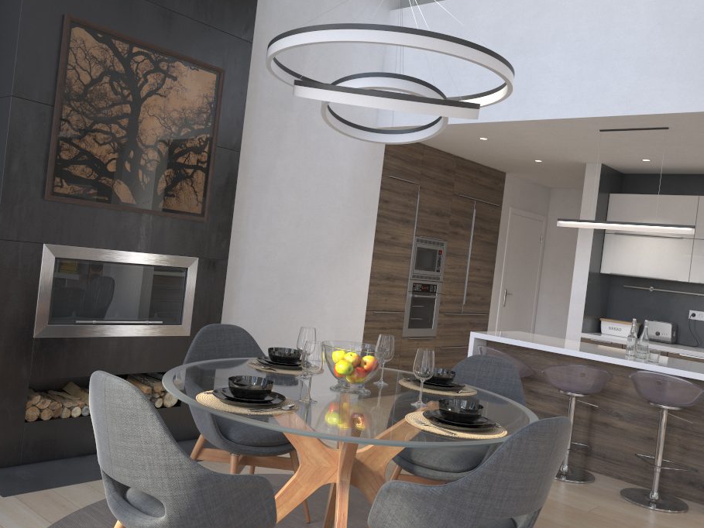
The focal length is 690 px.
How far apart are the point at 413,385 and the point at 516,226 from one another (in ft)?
18.1

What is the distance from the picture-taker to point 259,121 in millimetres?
5131

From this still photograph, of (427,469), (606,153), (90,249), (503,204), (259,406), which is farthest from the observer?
(503,204)

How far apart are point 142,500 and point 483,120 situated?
4120 mm

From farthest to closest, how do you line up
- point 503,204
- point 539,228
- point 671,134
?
point 539,228
point 503,204
point 671,134

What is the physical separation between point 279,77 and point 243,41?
5.89 feet

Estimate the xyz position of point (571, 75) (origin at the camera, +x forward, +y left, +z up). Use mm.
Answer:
(4976, -1587, 1365)

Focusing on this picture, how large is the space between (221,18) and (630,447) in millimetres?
3966

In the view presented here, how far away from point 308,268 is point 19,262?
249 cm

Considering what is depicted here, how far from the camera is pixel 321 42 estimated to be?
7.86 ft

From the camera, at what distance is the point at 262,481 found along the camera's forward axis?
2.09 meters

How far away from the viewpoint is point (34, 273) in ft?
12.0

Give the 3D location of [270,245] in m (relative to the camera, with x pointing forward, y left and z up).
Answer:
(5.33, 0.63, 0.15)

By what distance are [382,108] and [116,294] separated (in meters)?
2.31

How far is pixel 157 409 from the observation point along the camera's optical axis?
432cm

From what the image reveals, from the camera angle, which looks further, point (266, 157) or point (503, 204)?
point (503, 204)

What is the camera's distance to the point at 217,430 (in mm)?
3082

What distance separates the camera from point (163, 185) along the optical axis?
13.7ft

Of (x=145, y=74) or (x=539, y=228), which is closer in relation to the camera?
(x=145, y=74)

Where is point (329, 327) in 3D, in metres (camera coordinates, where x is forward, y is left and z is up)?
(5.93, 0.19, -0.55)

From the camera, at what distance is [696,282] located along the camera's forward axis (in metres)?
6.25

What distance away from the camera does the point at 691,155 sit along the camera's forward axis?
18.9 ft

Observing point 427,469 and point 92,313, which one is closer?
point 427,469
